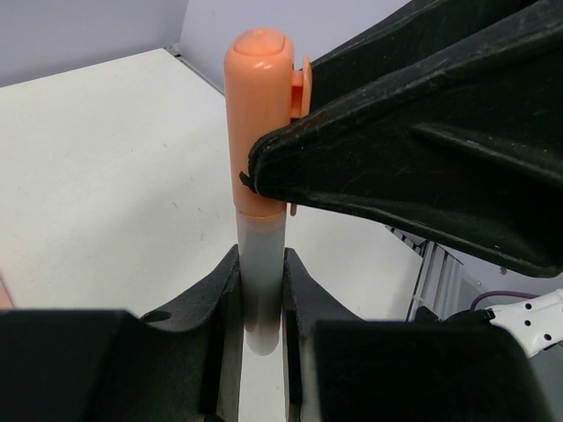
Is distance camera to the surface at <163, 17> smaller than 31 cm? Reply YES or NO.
NO
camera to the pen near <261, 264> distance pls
10.6 cm
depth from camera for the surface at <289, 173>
7.4 cm
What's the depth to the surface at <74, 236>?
41.3 cm
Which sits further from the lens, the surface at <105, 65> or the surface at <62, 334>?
The surface at <105, 65>
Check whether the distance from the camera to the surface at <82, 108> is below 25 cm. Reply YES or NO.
NO
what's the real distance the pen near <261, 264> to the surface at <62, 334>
7.4 cm
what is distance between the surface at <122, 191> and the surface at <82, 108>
16.7 cm
